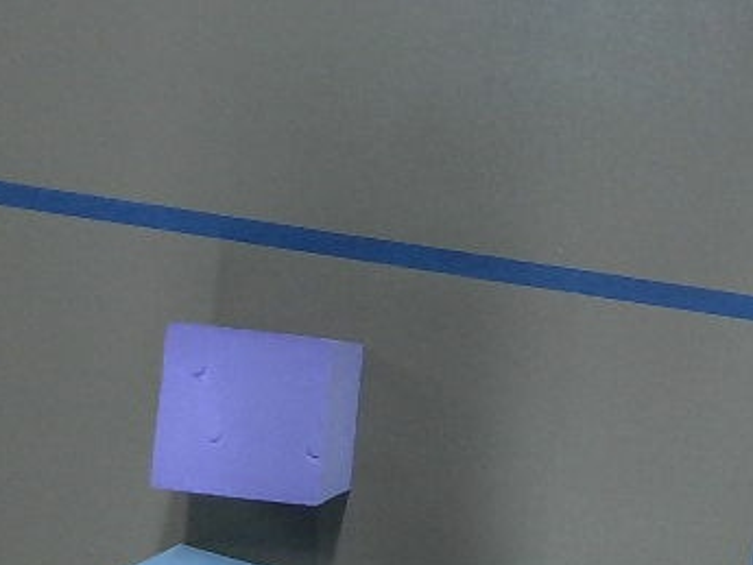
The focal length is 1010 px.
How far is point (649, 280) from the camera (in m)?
0.418
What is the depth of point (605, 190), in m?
0.420
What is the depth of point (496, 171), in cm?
42.2
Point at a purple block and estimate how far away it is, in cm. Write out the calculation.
Location: (258, 406)
Opposite edges: (160, 405), (354, 425)
Size in pixels = √((354 − 160)² + (425 − 405)²) = 195 px
Physical size ≈ 7.3 cm
Distance = focal length × physical size / size in pixels = 1010 × 7.3 / 195 = 37.8 cm
